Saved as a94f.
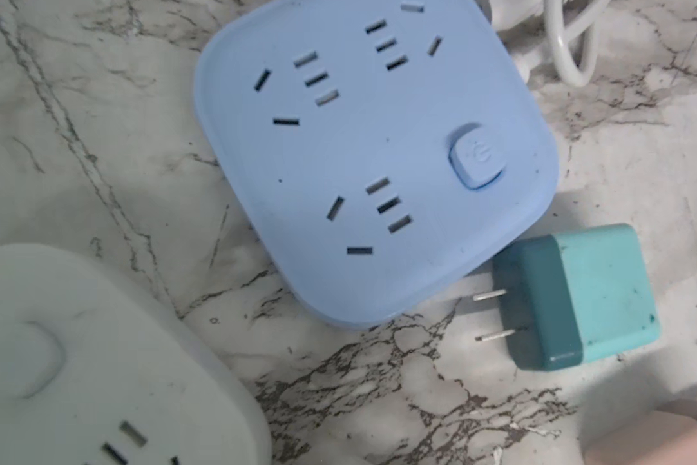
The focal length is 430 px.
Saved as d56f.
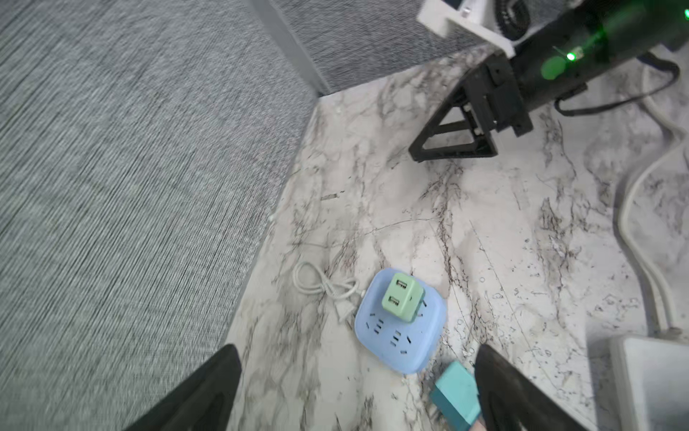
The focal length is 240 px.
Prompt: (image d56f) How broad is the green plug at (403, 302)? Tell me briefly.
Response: 4.2cm

